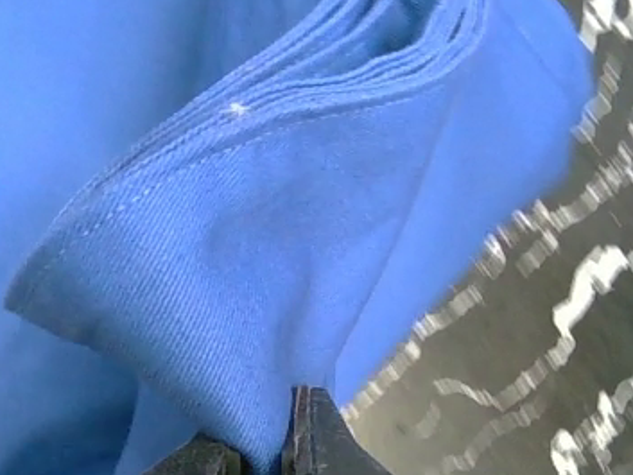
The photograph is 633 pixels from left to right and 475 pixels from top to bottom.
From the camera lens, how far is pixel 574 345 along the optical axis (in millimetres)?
329

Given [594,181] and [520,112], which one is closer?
[520,112]

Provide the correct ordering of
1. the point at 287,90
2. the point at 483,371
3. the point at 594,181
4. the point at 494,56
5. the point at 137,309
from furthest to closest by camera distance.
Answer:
1. the point at 594,181
2. the point at 483,371
3. the point at 494,56
4. the point at 287,90
5. the point at 137,309

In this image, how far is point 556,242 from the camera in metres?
0.334

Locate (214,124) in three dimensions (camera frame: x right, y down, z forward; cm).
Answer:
(-1.9, -2.0, 13.1)

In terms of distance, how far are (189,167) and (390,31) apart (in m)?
0.070

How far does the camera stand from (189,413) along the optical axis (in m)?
0.114

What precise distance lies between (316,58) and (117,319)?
7.4 centimetres

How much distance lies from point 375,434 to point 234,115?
196 millimetres

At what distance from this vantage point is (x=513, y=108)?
262 mm

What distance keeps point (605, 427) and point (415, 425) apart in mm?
99

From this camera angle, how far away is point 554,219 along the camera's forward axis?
0.335 meters

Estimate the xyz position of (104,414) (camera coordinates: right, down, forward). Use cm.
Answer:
(-6.4, 5.3, 20.7)

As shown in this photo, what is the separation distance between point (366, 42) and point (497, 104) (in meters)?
0.106

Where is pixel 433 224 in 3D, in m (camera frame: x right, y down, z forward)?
(0.039, -0.004, 0.238)

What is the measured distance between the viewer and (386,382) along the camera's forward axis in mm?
298

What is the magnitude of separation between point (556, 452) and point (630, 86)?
184 mm

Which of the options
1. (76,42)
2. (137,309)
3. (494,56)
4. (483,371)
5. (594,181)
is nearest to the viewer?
(137,309)

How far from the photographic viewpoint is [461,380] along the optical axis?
1.013 feet

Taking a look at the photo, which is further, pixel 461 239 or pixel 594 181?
pixel 594 181

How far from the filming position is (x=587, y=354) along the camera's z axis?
1.083 ft

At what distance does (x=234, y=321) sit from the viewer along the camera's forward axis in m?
0.121

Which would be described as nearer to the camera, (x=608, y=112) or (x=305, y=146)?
(x=305, y=146)
